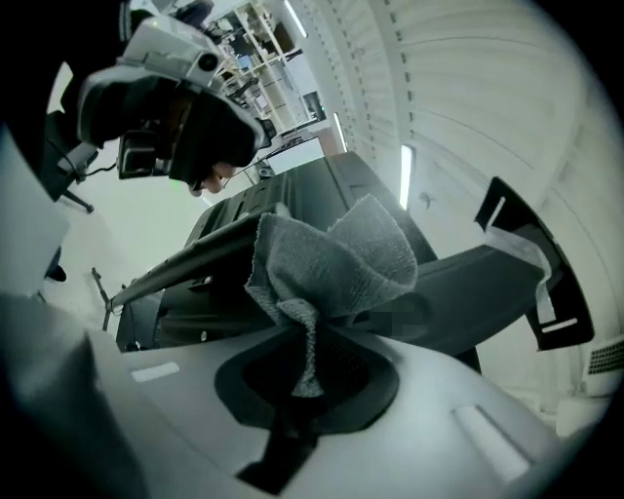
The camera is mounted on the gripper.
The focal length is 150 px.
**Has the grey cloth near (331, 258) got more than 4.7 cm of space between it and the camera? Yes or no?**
yes

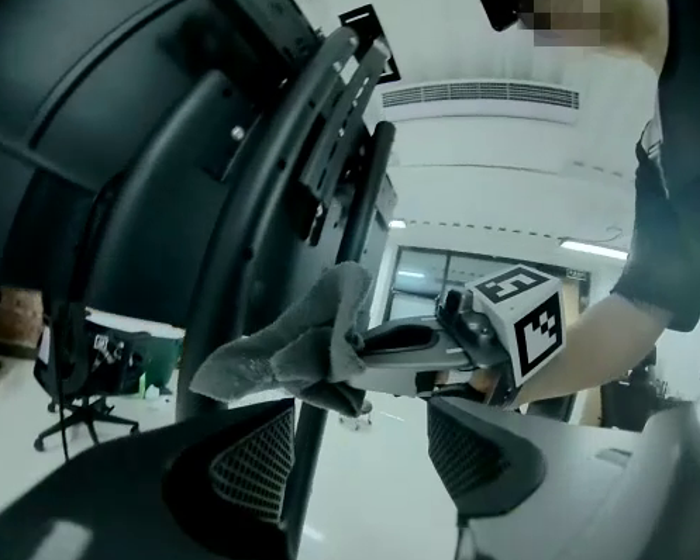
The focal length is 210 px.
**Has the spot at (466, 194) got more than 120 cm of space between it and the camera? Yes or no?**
yes

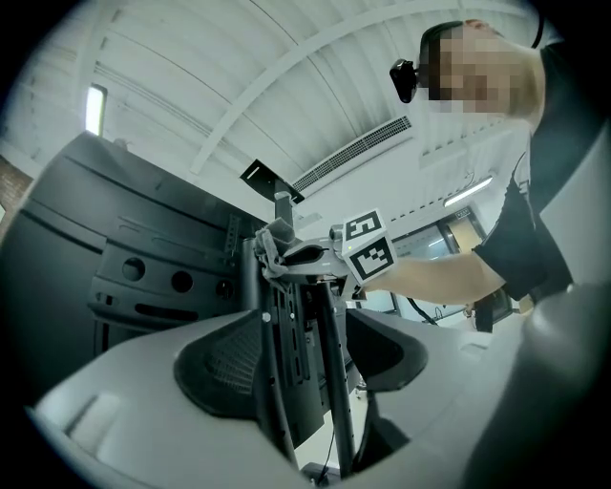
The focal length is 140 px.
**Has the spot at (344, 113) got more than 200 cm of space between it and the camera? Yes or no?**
no

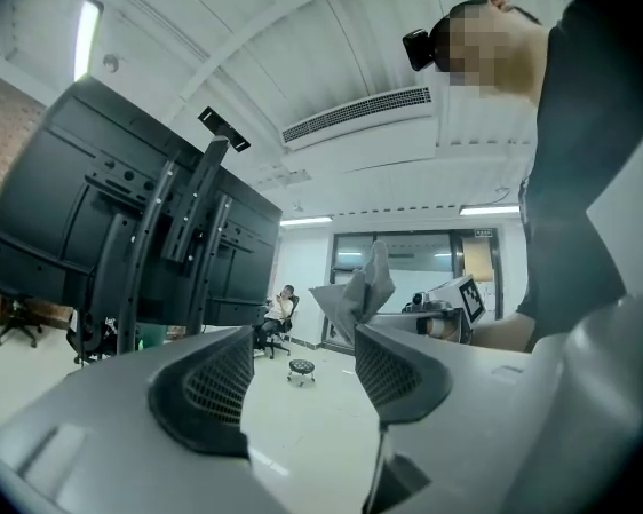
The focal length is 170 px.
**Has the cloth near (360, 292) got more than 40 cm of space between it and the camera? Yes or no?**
no

